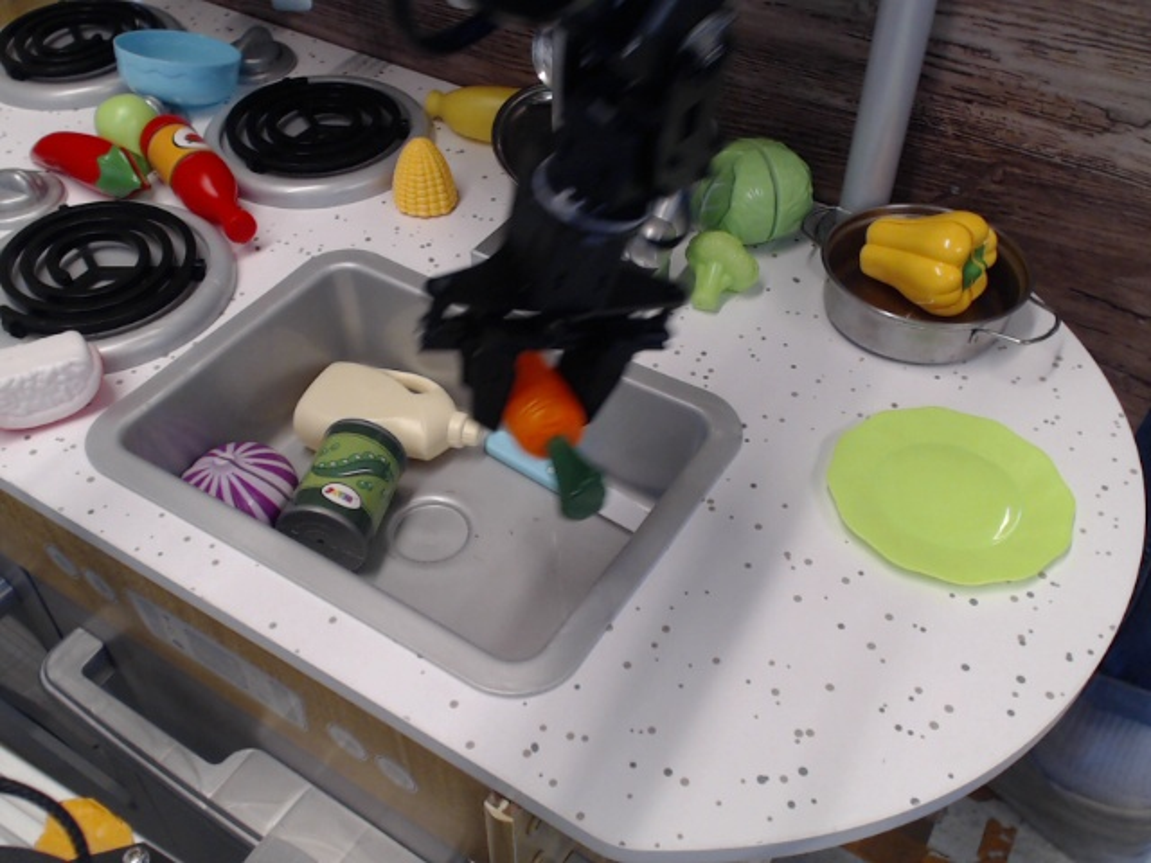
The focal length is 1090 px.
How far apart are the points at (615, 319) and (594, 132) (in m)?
0.087
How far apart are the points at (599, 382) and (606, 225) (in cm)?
8.4
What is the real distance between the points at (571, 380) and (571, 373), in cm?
0.3
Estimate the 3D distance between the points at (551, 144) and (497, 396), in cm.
9.6
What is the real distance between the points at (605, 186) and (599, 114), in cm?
2.3
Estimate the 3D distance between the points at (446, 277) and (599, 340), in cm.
6.5
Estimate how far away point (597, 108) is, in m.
0.342
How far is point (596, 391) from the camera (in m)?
0.432
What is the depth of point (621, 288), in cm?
41.2
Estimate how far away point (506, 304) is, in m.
0.390
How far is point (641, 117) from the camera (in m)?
0.344
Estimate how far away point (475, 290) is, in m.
0.390
